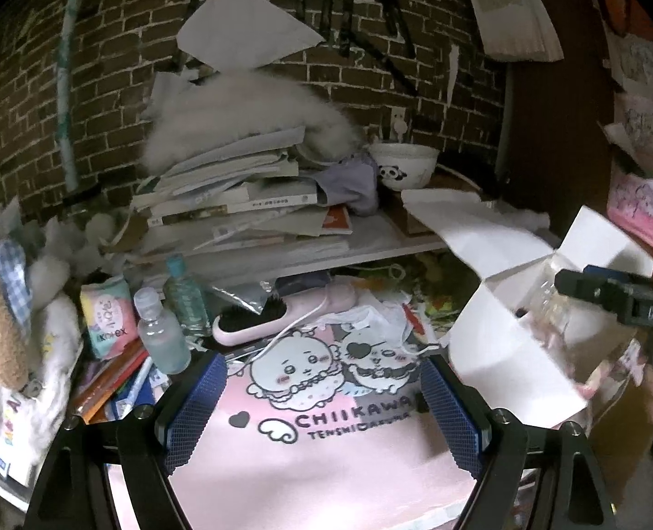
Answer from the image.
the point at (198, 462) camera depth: 0.194 m.
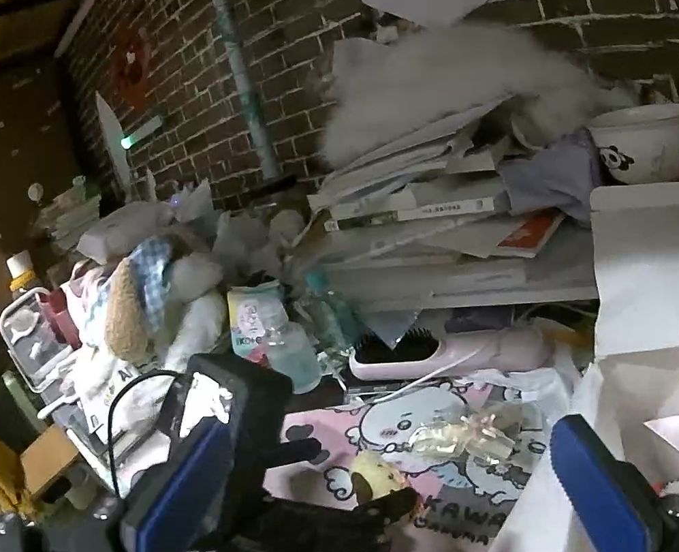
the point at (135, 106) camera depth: 1.188 m.
